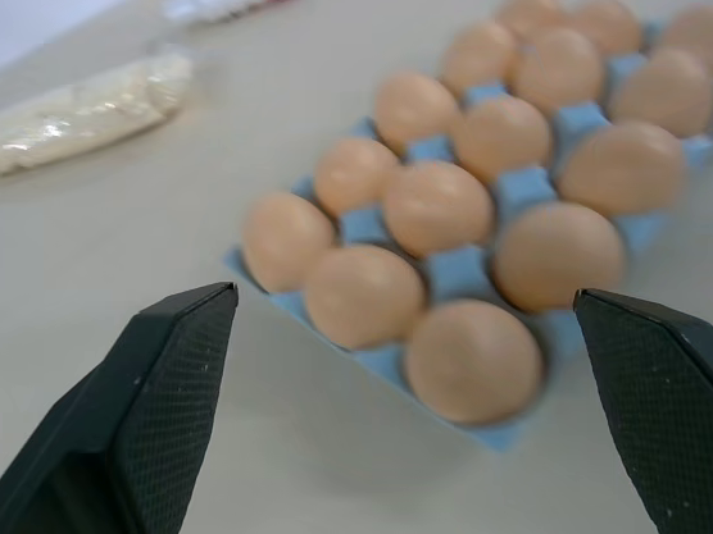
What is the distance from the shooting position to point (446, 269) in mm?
175

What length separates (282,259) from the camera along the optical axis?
0.195m

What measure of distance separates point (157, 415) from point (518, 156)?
0.170 meters

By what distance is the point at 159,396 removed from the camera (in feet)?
0.219

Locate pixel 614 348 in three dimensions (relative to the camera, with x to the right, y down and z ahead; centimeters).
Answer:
(4.5, 1.4, 8.6)

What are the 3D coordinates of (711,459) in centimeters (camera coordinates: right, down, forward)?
(4.5, 2.5, 6.2)

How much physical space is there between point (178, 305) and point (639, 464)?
0.077 metres

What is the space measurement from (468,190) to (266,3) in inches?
15.65

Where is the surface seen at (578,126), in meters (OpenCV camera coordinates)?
(0.090, -0.057, 0.202)

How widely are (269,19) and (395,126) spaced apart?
0.303m

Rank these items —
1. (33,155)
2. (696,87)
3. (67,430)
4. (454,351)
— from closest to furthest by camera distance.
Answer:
(67,430) < (454,351) < (696,87) < (33,155)

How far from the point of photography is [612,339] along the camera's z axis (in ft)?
0.285

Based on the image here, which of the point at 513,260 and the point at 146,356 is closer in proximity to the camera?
the point at 146,356

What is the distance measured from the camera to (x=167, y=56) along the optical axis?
38.0 cm

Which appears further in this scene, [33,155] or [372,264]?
[33,155]

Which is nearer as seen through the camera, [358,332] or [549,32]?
[358,332]

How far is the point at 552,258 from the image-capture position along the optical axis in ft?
0.511

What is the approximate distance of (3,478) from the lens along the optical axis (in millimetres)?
56

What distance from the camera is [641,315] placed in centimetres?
7.7

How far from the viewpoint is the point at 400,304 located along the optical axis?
0.166 meters

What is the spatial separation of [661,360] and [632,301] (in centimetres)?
1.9

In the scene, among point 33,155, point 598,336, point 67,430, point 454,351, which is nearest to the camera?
point 67,430
